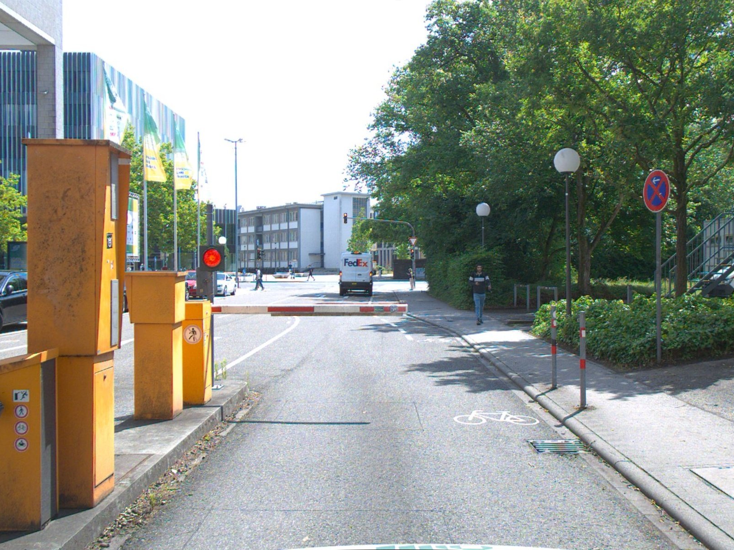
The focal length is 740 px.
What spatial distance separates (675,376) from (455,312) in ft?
53.9

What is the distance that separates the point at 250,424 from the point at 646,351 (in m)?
6.38

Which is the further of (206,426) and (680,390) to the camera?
(680,390)

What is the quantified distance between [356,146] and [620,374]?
41.1 metres

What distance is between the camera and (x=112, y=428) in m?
4.58

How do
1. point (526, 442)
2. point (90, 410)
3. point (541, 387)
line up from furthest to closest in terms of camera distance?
point (541, 387) → point (526, 442) → point (90, 410)

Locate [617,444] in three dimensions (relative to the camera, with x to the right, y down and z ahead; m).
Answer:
(2.20, 1.42, 6.45)

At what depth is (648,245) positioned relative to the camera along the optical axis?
95.5 feet

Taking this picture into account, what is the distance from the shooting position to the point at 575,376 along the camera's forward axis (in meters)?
10.4

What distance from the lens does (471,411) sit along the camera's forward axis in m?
8.14

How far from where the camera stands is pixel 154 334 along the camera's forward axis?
22.8 feet

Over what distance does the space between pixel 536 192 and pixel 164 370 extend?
20.6 meters

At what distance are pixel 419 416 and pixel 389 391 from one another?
63.7 inches

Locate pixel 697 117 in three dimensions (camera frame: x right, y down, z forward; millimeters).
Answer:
(5735, -2601, 12615)

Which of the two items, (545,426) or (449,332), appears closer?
(545,426)

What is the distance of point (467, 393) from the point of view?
378 inches

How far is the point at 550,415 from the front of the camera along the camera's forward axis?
802 centimetres

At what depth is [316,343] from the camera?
15805 mm

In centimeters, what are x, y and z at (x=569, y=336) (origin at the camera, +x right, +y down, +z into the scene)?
(393, 113, 1421)

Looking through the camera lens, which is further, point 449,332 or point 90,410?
point 449,332

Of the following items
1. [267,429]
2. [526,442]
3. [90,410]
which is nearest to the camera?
[90,410]

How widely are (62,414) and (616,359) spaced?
30.3 ft

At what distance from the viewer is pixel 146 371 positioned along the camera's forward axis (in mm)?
6962
